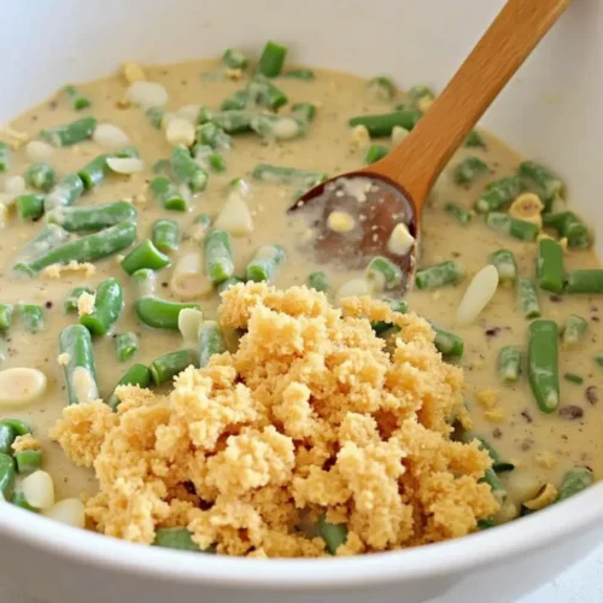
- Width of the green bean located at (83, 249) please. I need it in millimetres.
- 9 millimetres
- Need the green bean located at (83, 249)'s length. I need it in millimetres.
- 45 millimetres
